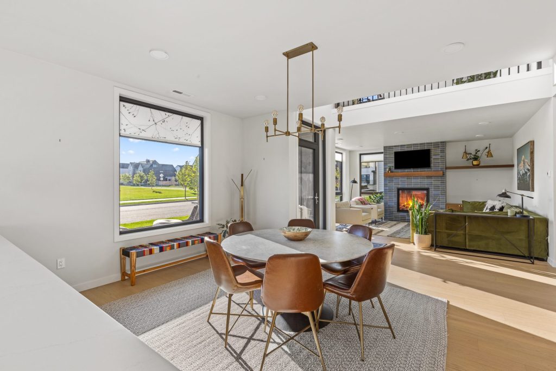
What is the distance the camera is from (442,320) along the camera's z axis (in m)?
2.52

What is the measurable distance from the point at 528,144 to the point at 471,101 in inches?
75.6

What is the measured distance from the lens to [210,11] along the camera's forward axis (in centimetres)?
213

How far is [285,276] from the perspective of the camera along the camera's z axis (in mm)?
1789

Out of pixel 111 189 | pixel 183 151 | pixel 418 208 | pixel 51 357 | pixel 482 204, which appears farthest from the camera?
pixel 482 204

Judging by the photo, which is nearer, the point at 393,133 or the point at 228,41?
the point at 228,41

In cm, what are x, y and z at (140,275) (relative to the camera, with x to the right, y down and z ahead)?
(-193, 126, 379)

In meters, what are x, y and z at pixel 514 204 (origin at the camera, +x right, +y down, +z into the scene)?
(5.88, 0.47, 6.69)

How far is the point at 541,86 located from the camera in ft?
13.0

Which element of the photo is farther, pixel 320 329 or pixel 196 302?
pixel 196 302

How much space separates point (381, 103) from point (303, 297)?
4.67 meters

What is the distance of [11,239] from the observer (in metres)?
2.74

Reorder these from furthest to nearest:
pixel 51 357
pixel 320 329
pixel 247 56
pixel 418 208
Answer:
pixel 418 208 → pixel 247 56 → pixel 320 329 → pixel 51 357

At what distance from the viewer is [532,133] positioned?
5020 millimetres

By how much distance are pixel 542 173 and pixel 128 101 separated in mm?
6460

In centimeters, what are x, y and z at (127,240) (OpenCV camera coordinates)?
(-207, 76, 369)

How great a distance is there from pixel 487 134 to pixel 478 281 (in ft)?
16.4

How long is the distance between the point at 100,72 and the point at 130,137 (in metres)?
0.90

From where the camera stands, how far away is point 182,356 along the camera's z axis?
201cm

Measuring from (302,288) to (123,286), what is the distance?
268 centimetres

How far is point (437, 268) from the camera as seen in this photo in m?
4.11

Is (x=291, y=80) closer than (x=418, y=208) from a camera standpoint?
Yes

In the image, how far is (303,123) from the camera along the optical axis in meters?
5.35
